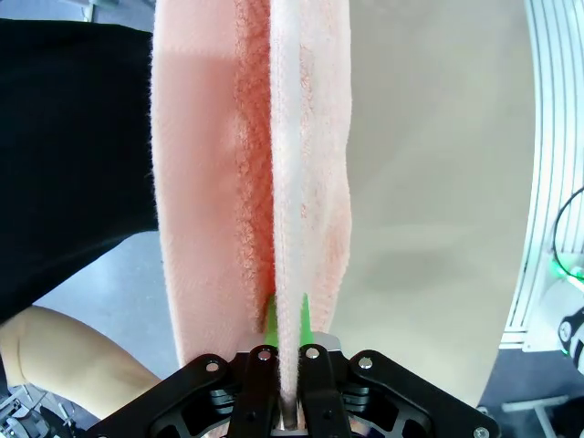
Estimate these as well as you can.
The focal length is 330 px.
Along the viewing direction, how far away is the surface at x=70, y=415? The camera is 240.7 centimeters from the surface at x=70, y=415.
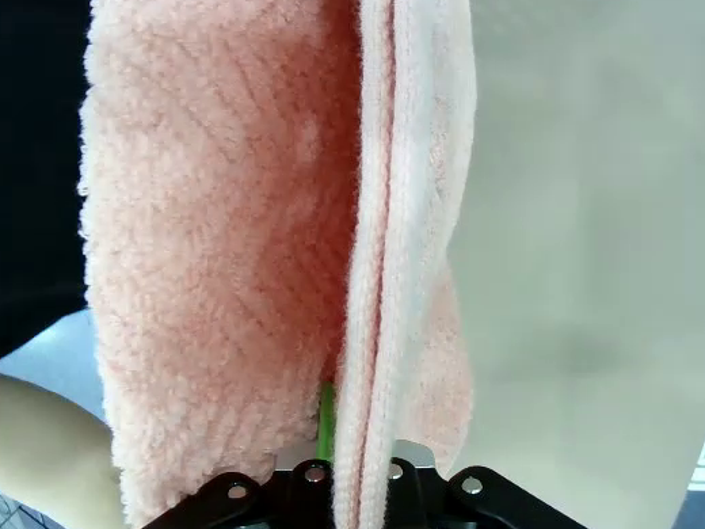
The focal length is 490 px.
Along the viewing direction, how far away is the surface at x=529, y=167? The camera is 45.0 centimeters from the surface at x=529, y=167.
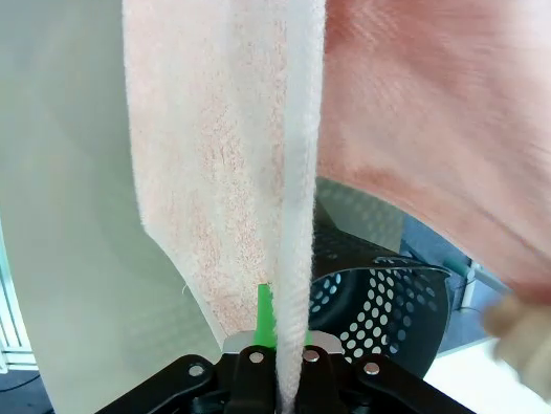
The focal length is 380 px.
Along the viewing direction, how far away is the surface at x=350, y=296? The camera is 58.1 centimeters from the surface at x=350, y=296.
